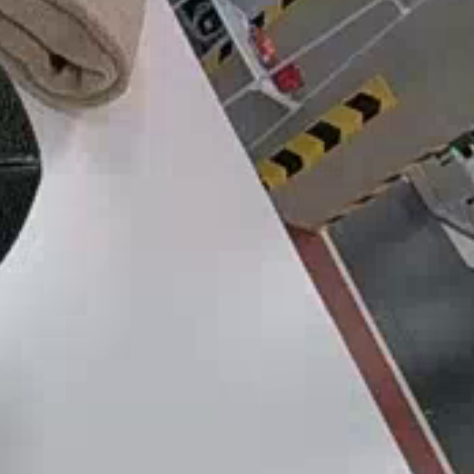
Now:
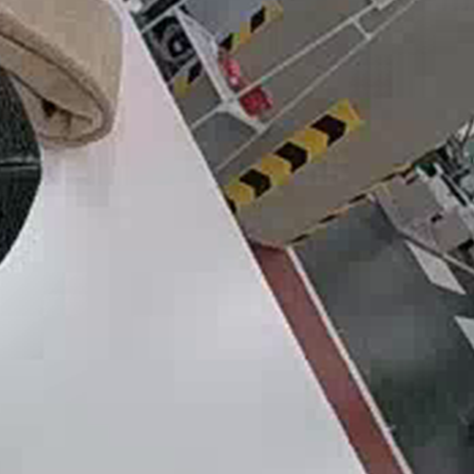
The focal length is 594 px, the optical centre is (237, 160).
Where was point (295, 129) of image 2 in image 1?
[329, 107]
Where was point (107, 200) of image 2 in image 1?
[129, 170]
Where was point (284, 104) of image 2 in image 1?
[318, 82]
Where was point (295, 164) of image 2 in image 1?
[328, 144]
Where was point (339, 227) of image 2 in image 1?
[374, 208]
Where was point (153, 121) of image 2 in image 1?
[180, 89]
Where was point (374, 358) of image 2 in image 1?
[409, 342]
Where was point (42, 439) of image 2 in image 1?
[49, 433]
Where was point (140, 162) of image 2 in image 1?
[165, 130]
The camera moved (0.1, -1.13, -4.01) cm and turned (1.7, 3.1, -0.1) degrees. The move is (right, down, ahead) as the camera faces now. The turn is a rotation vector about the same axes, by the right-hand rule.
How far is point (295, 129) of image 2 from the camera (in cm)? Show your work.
In image 1: (329, 107)
Lens distortion: small
With the camera's turn undone = (329, 107) rotated by (-1.7, -3.1, 0.1) degrees = (296, 125)
Shift in y = 125 - 129 = -4 px, too small to triangulate
Estimated depth ≈ 238.9 cm
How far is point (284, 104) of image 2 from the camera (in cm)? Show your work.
In image 1: (318, 82)
Lens distortion: small
With the camera's turn undone = (318, 82) rotated by (-1.7, -3.1, 0.1) degrees = (285, 100)
Shift in y = 100 - 104 = -4 px, too small to triangulate
Estimated depth ≈ 240.7 cm
